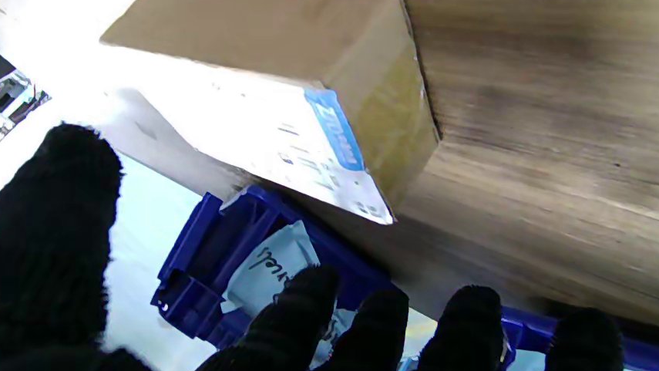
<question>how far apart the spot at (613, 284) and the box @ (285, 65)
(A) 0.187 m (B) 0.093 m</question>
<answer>(A)</answer>
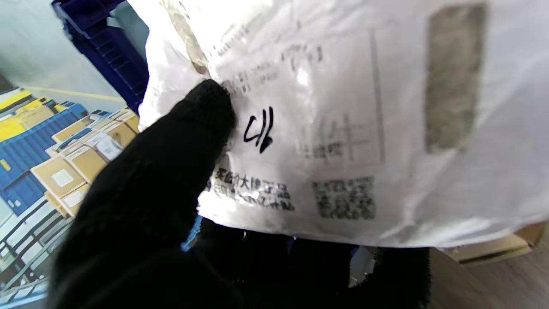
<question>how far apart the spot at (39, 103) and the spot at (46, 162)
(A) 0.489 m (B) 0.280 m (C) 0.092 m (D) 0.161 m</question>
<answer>(D)</answer>
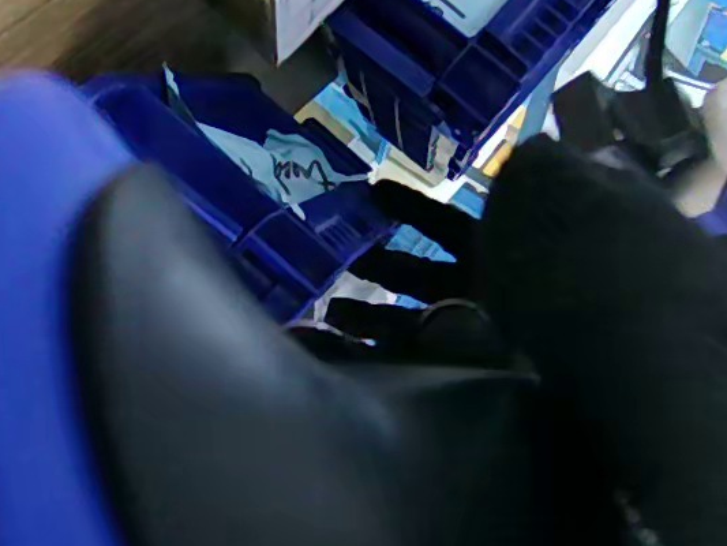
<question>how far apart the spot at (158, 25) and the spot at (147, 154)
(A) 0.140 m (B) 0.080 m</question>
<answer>(B)</answer>
